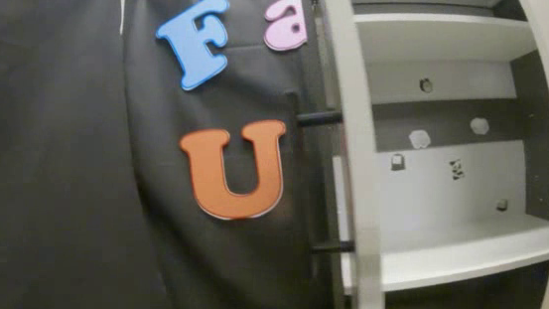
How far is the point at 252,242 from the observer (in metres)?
0.94

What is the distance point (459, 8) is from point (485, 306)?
31.23 inches

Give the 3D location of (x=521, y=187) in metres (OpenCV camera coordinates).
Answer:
(0.603, 0.077, 0.601)

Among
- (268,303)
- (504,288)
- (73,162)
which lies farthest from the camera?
(268,303)

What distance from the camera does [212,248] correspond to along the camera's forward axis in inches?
37.37

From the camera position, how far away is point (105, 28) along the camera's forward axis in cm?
80.8

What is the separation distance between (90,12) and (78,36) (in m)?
0.11

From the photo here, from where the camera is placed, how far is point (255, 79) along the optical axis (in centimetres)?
93.2

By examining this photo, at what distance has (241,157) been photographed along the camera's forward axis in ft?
3.09

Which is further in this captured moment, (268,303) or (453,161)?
(268,303)

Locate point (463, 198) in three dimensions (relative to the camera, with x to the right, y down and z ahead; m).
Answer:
(0.429, 0.106, 0.625)

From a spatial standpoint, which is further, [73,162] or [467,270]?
[73,162]

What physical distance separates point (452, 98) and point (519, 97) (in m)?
0.19

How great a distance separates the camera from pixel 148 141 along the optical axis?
94.4 centimetres

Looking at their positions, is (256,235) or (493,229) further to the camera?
(256,235)

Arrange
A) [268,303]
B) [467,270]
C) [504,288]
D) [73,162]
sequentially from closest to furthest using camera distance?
1. [467,270]
2. [504,288]
3. [73,162]
4. [268,303]

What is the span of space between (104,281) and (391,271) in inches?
28.80

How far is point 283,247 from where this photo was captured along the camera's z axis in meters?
0.93

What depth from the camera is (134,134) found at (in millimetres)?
940

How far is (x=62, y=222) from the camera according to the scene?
64.4 centimetres

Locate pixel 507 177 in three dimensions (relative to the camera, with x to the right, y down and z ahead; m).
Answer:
(0.554, 0.050, 0.607)

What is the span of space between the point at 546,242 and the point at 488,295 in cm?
23.2

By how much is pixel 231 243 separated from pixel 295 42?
2.389 ft
